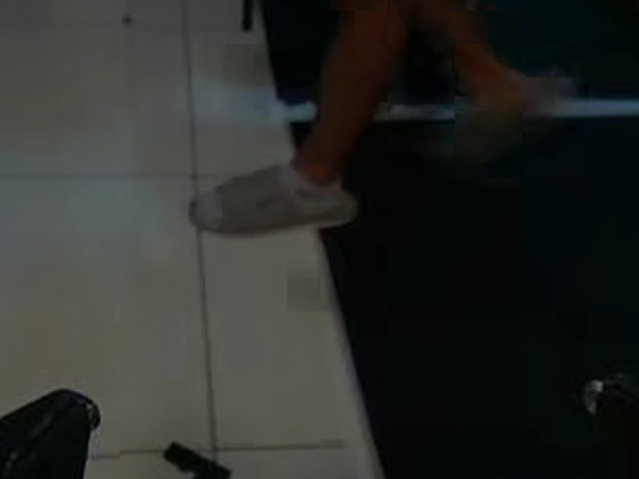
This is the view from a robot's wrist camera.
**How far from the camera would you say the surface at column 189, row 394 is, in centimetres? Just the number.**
103

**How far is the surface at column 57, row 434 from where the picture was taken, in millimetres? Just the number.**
93

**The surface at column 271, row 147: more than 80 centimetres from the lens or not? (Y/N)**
Y

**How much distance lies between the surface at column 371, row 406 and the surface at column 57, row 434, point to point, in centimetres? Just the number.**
97

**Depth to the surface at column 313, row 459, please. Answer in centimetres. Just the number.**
98

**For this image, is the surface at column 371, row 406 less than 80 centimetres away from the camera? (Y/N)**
N

